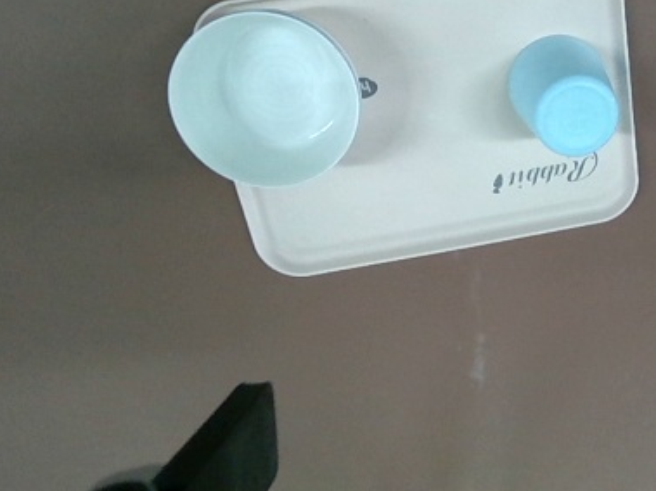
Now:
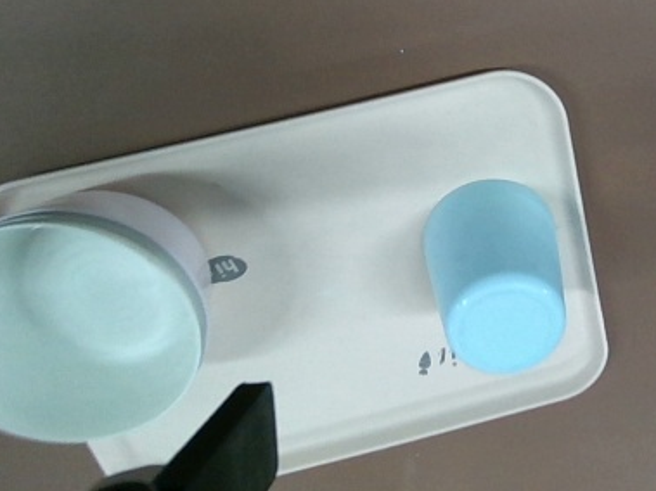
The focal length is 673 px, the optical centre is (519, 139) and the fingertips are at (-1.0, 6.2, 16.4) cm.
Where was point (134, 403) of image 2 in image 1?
[296, 170]
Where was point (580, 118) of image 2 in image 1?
out of view
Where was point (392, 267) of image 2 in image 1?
[483, 97]
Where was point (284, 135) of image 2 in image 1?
out of view
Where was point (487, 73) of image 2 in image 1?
out of view
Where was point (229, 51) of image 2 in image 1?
out of view
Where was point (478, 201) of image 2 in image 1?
[555, 44]
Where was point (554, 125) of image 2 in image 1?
out of view
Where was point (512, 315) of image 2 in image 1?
[583, 106]
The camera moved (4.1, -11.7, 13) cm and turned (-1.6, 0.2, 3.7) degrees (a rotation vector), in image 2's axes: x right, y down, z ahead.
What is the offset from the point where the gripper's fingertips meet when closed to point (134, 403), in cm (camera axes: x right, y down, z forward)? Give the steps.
Match in image 1: (296, 170)
Lens distortion: small
Without the rotation = (296, 170) rotated by (1.6, -0.2, -3.7) degrees = (296, 166)
Disparity in y = 166 - 403 = -237 px
Pixels from centre = 166 - 139 = 27 px
Depth = (focal length * move down - pixels from centre * move ahead) / disparity = (673 * (-11.7) - 27 * 13) / (-237) = (-7874.1 - 351) / (-237) = -8225.1 / (-237) = 34.7 cm
Right of the camera ~ -20.1 cm
Down from the camera ~ 13.8 cm
From the fingertips = (right, down, depth) - fingertips = (-20.1, 13.8, 34.7) - (-1.0, 6.2, 16.4) = (-19.1, 7.6, 18.3) cm
If I closed now, would that point be between the fingertips? no
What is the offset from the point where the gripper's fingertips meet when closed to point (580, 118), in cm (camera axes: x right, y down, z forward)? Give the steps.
Match in image 1: out of view, so can't triangulate
Estimated depth ~ 36.8 cm
Right of the camera = (x - centre x) * depth / focal length = (580 - 519) * 36.8 / 673 = 3.3 cm
Down from the camera = (y - centre y) * depth / focal length = (118 - 139) * 36.8 / 673 = -1.1 cm
From the fingertips = (right, down, depth) - fingertips = (3.3, -1.1, 36.8) - (-1.0, 6.2, 16.4) = (4.3, -7.3, 20.4) cm
If I closed now, would that point be between the fingertips? no
